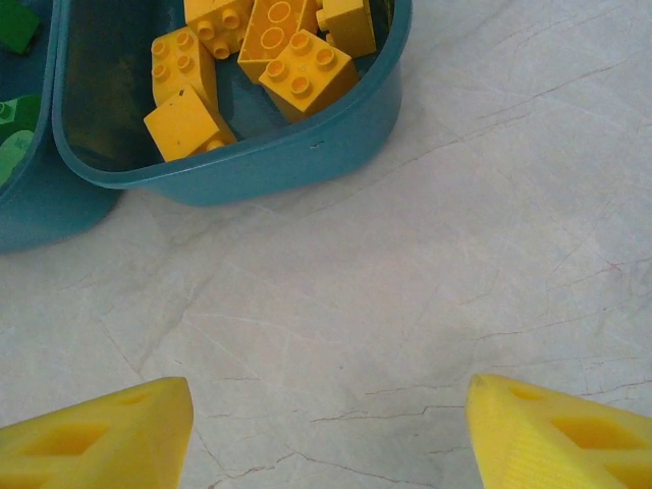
### The table at (428, 265) is how far from the camera?
179 mm.

### If I'm looking through this camera, how far away is the spot at (578, 296)?
158 mm.

### Quick one: the spot at (423, 205) or the spot at (105, 214), which is farther out from the camera?
The spot at (105, 214).

